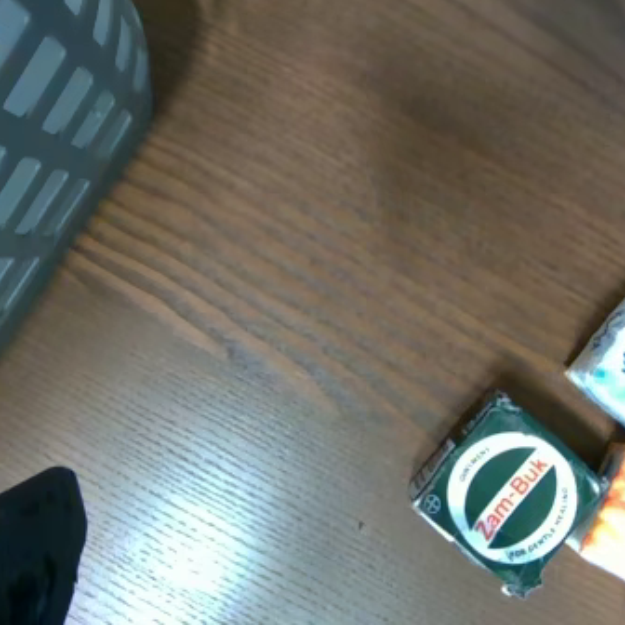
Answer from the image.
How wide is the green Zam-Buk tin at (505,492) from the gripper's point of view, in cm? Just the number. 6.5
